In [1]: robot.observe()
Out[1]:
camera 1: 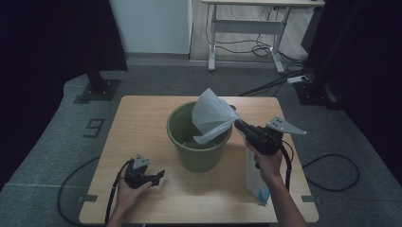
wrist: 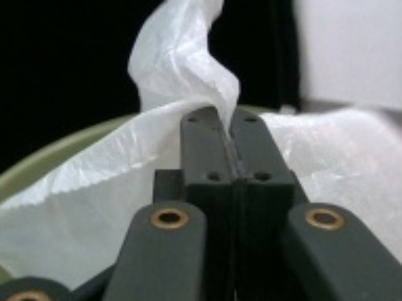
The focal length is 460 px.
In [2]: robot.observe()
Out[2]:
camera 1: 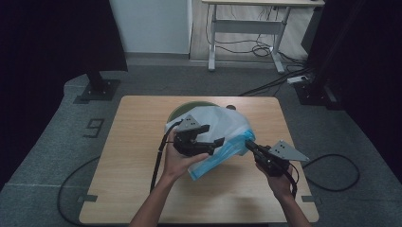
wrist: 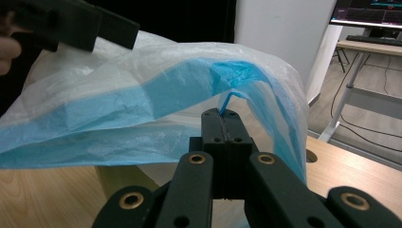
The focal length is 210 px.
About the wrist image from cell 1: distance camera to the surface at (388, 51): 1.8 m
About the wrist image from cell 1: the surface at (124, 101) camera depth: 1.5 m
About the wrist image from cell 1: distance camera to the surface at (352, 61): 1.9 m
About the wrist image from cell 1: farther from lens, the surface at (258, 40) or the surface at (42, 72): The surface at (258, 40)
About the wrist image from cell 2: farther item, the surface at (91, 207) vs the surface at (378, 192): The surface at (378, 192)
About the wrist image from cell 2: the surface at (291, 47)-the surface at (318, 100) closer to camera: The surface at (291, 47)
